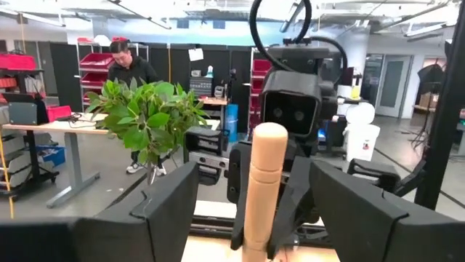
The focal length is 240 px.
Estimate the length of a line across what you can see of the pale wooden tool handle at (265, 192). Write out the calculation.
Real span: about 1.5 cm
Edge pixels: (248, 191), (277, 194)
Span in the image = sqrt((277 - 248)^2 + (194 - 191)^2) = 29 px
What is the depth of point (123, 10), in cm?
497.2
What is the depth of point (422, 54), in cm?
498.3
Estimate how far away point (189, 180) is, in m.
0.09
